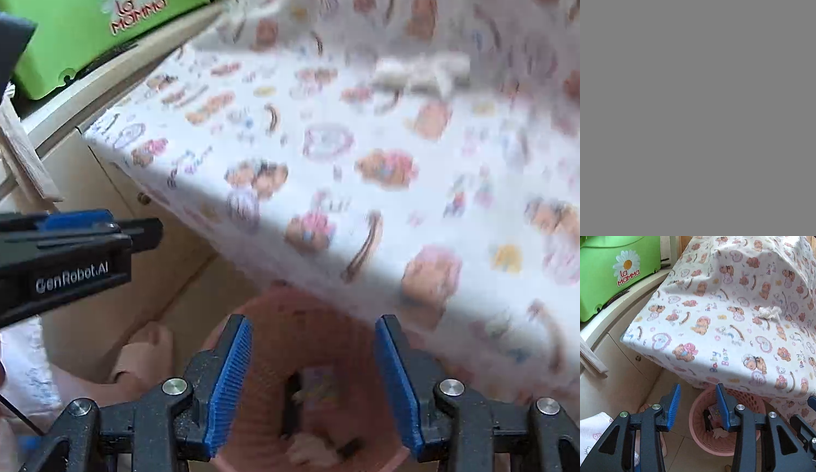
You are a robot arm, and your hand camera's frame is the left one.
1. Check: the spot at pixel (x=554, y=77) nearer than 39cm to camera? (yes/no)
yes
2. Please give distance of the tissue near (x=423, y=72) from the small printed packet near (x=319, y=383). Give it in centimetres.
44cm
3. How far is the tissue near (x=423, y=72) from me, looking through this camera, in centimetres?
21cm
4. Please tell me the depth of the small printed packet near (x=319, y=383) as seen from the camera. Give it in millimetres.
477mm
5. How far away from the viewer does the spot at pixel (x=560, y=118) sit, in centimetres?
18cm
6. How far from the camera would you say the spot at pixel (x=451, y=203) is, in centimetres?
15cm
